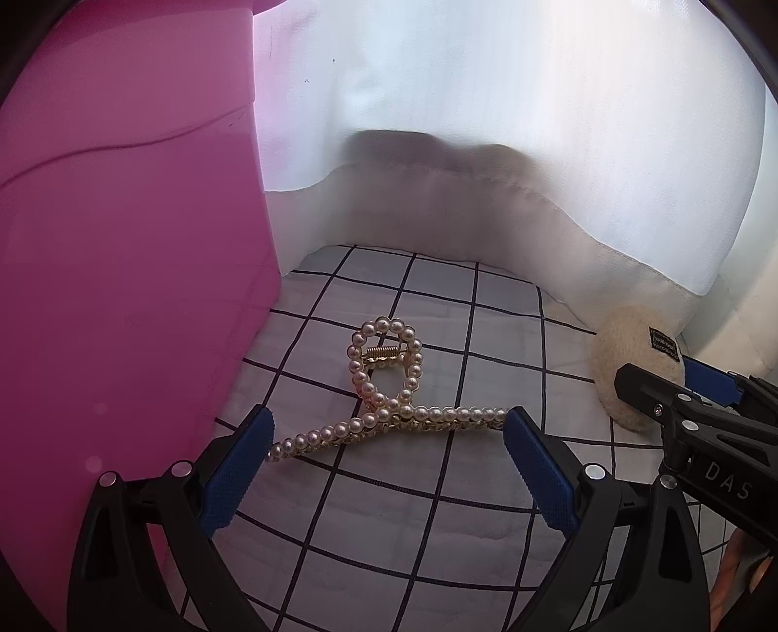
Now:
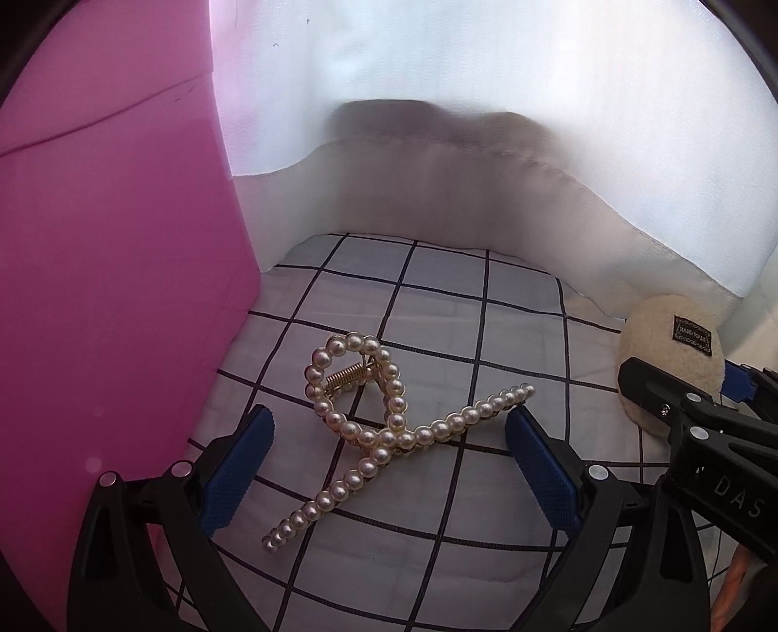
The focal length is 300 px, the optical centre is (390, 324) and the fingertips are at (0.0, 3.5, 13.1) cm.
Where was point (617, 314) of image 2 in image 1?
[589, 317]
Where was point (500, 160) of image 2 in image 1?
[489, 185]
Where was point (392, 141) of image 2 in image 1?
[398, 167]
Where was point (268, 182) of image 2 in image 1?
[294, 198]
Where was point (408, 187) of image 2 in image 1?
[410, 207]
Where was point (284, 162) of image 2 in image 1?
[308, 181]
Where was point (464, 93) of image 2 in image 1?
[461, 127]
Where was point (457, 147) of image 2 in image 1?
[453, 173]
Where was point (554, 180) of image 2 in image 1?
[534, 203]
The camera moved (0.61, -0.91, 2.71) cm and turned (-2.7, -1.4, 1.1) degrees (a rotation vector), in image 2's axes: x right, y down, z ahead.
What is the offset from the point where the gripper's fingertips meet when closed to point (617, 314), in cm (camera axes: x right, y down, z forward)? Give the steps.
Same point in image 1: (589, 317)
Lens distortion: too large to triangulate
Depth by eye ~ 13.0 cm
Right of the camera ~ 12.5 cm
Down from the camera ~ -0.6 cm
From the fingertips = (right, down, depth) - fingertips = (12.5, -0.6, 13.0) - (0.0, 3.5, 13.1) = (12.5, -4.1, -0.1) cm
Would closing now pinch that exact spot? no
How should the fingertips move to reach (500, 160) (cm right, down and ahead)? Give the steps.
Same point in image 1: (489, 185)
Lens distortion: too large to triangulate
Depth by eye ~ 13.5 cm
Right of the camera ~ 5.9 cm
Down from the camera ~ -8.8 cm
From the fingertips = (right, down, depth) - fingertips = (5.9, -8.8, 13.5) - (0.0, 3.5, 13.1) = (5.9, -12.3, 0.4) cm
Would closing now pinch that exact spot? no
